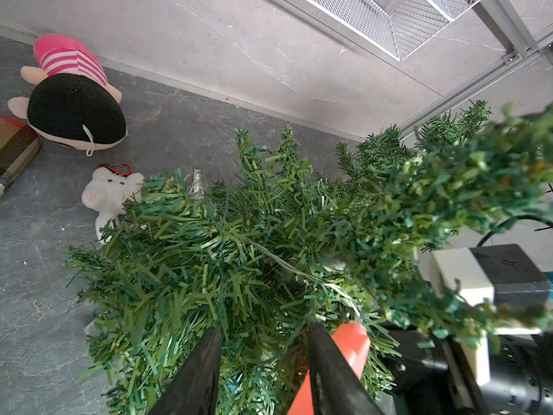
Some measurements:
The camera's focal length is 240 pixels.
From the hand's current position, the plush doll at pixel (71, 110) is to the left.
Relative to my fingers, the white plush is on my left.
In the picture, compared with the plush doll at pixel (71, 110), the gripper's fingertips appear lower.
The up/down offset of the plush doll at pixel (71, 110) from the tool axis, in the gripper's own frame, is 1.9 in up.
